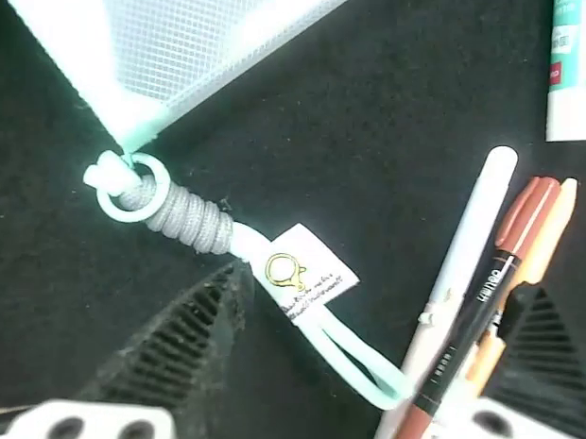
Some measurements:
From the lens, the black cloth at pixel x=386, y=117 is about 16.3cm away.
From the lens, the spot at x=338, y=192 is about 16.3cm away.
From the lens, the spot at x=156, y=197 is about 13.1cm away.
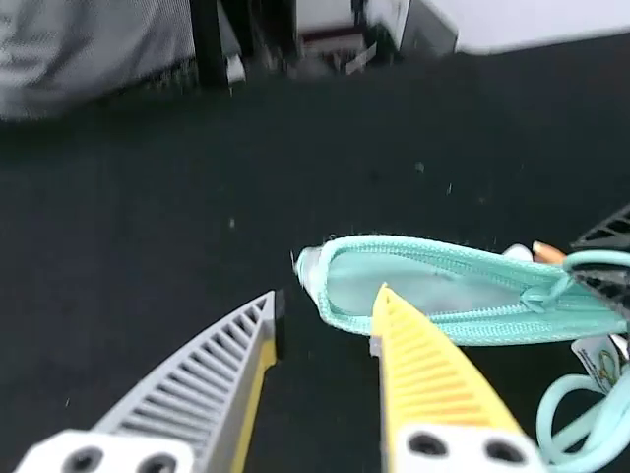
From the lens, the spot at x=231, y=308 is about 33.9cm away.
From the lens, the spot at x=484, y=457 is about 7.0cm away.
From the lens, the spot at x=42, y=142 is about 45.4cm away.
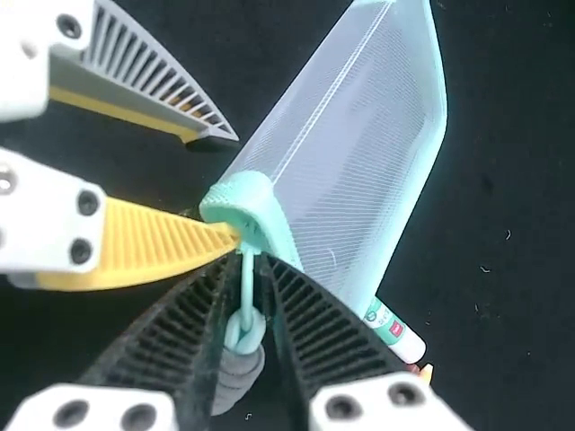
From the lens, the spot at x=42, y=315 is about 22.2cm away.
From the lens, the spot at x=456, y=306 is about 29.3cm away.
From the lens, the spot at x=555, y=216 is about 32.0cm away.
